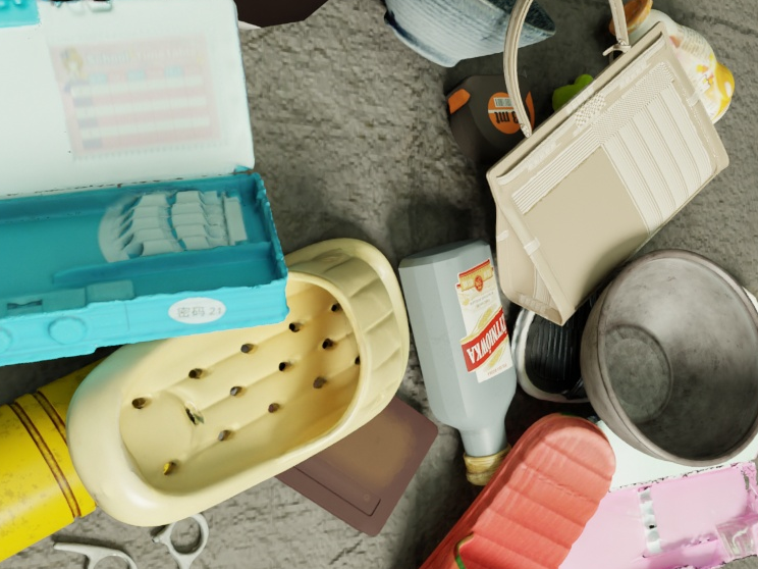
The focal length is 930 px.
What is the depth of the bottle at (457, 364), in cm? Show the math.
Edge pixels: (430, 249), (485, 485)
Actual size across the view: about 16.3 cm
Apparent size = sqrt((485 - 430)^2 + (485 - 249)^2) = 242 px
Distance from the camera = focal length * actual size / apparent size = 930 * 16.3 / 242 = 62.6 cm
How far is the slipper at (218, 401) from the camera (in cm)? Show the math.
Edge pixels: (79, 479), (403, 299)
Actual size across the view: about 19.9 cm
Apparent size = sqrt((403 - 79)^2 + (479 - 299)^2) = 371 px
Distance from the camera = focal length * actual size / apparent size = 930 * 19.9 / 371 = 49.9 cm
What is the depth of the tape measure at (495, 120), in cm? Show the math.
Edge pixels: (488, 74), (488, 164)
Actual size across the view: about 6.1 cm
Apparent size = 164 - 74 = 90 px
Distance from the camera = focal length * actual size / apparent size = 930 * 6.1 / 90 = 63.0 cm
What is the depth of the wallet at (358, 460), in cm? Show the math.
Edge pixels: (401, 398), (328, 513)
Actual size across the view: about 8.7 cm
Apparent size = sqrt((401 - 328)^2 + (513 - 398)^2) = 136 px
Distance from the camera = focal length * actual size / apparent size = 930 * 8.7 / 136 = 59.5 cm
